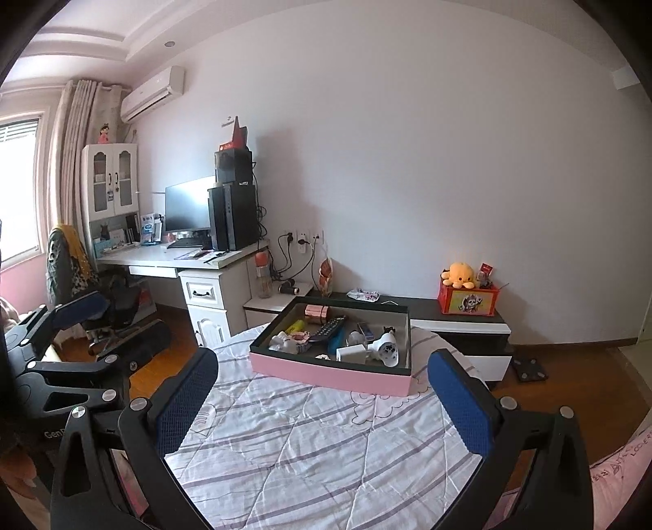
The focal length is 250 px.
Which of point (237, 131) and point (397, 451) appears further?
point (237, 131)

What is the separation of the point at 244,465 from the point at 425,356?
377mm

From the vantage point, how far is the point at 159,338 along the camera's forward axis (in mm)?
118

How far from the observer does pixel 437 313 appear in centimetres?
125.5

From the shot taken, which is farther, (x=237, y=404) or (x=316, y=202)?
(x=316, y=202)

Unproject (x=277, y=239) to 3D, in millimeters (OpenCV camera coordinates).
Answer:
(-280, -255, 1590)

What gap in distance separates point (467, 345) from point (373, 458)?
1.110 m

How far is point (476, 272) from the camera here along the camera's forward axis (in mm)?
1314

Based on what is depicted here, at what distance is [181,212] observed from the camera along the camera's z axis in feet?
5.115

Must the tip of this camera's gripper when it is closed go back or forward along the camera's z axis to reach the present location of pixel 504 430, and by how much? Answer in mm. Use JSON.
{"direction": "back", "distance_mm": 78}

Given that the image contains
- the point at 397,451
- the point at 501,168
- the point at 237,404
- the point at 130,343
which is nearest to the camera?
the point at 130,343

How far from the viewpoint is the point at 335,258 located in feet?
5.048

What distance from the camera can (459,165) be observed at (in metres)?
1.167

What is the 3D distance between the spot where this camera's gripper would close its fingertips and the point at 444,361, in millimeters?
62

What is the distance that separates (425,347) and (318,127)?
4.470 feet

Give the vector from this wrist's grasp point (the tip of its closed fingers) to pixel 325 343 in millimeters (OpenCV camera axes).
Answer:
(8, 87, 351)

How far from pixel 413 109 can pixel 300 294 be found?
129.5 centimetres

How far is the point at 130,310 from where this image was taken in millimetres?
1467

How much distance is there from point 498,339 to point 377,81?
5.271 ft

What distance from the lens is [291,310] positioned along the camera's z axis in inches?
23.35

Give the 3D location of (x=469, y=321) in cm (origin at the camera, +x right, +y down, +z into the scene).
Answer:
(77.6, 21.9, 113.9)

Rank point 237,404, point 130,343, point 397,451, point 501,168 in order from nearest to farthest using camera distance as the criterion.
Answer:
point 130,343
point 397,451
point 237,404
point 501,168

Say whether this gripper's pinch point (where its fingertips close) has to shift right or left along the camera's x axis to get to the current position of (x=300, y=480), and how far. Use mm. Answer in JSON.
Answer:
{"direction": "left", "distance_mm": 25}

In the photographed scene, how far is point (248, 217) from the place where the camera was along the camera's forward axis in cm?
141.8

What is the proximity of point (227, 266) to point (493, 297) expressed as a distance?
1425mm

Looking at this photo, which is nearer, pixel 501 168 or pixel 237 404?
pixel 237 404

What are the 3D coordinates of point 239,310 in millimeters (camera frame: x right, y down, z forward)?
(-449, 171, 1342)
